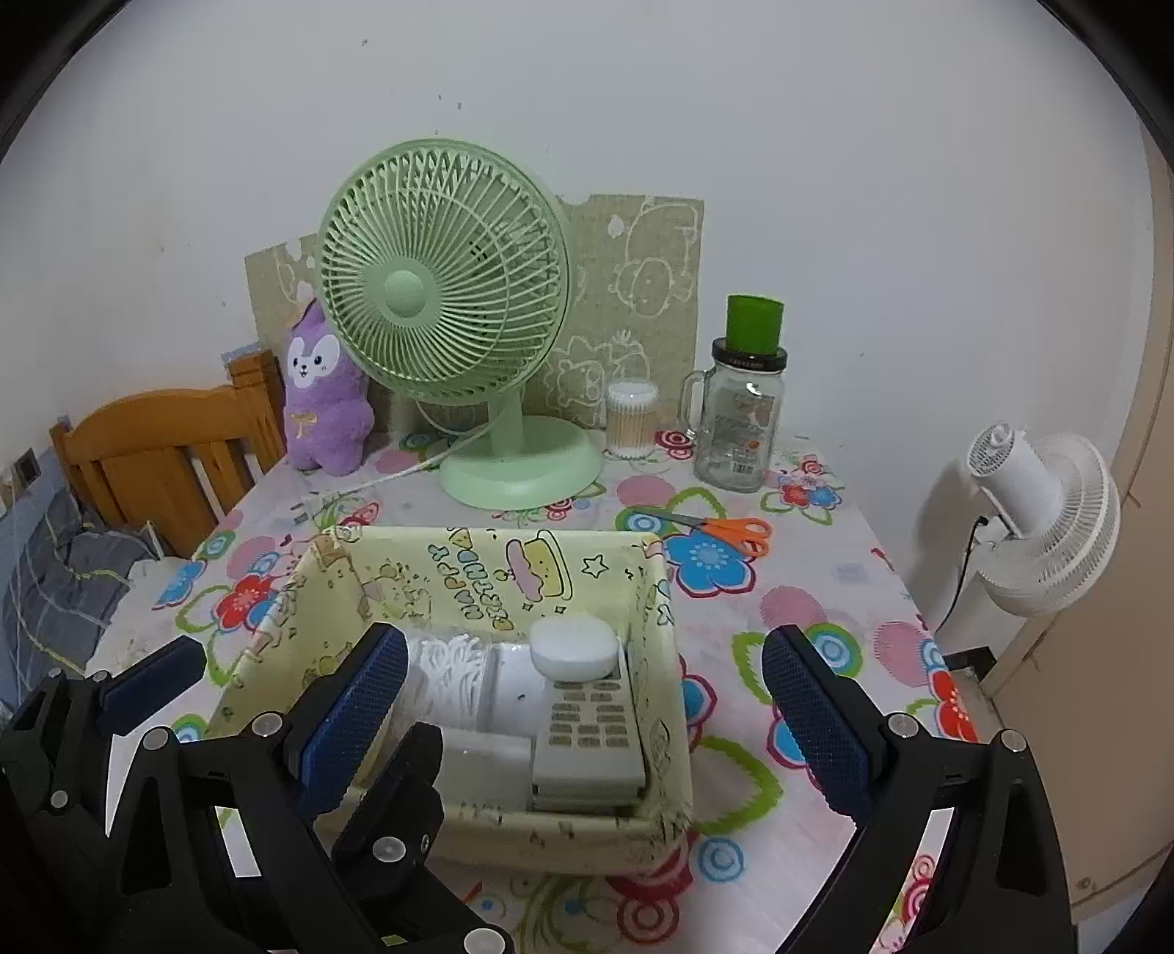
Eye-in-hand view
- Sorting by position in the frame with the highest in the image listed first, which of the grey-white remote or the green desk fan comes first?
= the green desk fan
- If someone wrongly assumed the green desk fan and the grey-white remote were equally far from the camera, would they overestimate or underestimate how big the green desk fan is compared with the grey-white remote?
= underestimate
